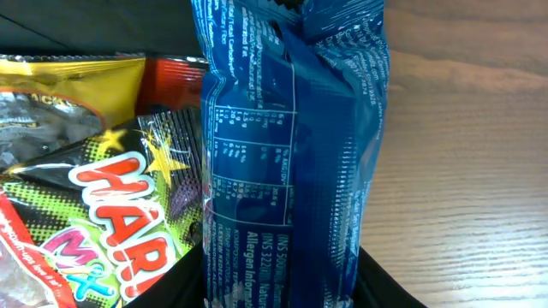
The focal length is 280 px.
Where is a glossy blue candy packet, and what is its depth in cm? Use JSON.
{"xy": [295, 82], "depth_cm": 5.9}
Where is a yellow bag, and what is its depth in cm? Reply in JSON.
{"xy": [67, 97], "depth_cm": 11.9}
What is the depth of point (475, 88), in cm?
18.9
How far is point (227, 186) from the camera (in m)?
0.062
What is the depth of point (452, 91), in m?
0.186
